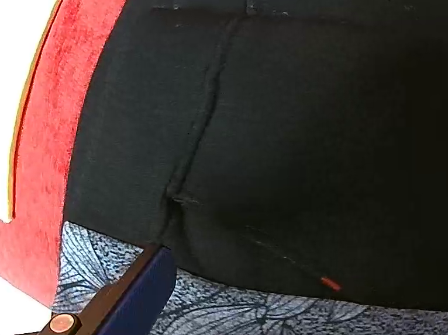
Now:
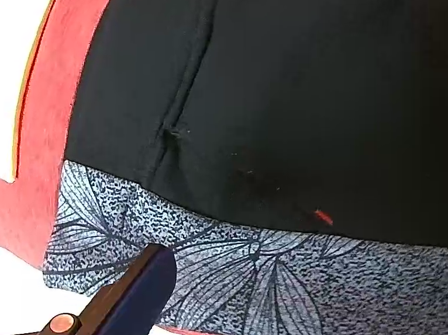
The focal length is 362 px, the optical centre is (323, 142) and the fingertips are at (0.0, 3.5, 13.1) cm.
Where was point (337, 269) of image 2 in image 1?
[343, 333]
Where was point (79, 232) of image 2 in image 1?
[84, 293]
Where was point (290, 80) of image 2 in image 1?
[300, 149]
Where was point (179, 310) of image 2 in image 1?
out of view
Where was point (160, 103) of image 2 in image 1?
[164, 166]
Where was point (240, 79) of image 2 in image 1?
[248, 145]
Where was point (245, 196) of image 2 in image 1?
[252, 262]
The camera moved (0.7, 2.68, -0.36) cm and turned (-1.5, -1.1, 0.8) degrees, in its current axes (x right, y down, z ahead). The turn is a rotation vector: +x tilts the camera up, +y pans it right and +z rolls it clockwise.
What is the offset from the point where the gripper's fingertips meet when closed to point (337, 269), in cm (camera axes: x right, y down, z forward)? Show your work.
Match in image 1: (343, 333)
Lens distortion: too large to triangulate
Depth ~ 15.6 cm
Right of the camera ~ 0.6 cm
Down from the camera ~ 5.7 cm
From the fingertips = (right, down, depth) - fingertips = (0.6, 5.7, 15.6) - (0.0, 3.5, 13.1) = (0.6, 2.2, 2.5) cm
If I closed now, would that point be between the fingertips? no
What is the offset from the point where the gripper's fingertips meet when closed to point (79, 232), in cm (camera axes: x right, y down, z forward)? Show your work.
Match in image 1: (84, 293)
Lens distortion: too large to triangulate
Depth ~ 14.2 cm
Right of the camera ~ -11.8 cm
Down from the camera ~ 4.4 cm
From the fingertips = (right, down, depth) - fingertips = (-11.8, 4.4, 14.2) - (0.0, 3.5, 13.1) = (-11.8, 0.9, 1.1) cm
If I closed now, would that point be between the fingertips? no
